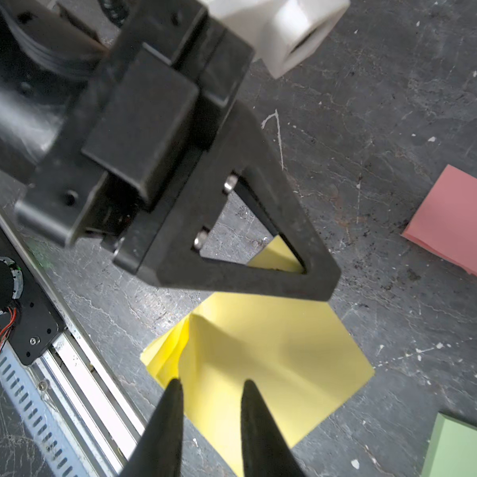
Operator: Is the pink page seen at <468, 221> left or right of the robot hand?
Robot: right
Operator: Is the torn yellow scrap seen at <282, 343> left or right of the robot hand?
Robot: right
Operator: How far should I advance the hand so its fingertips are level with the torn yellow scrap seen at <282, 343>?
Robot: about 26 mm
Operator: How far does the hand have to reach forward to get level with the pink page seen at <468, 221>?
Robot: about 169 mm
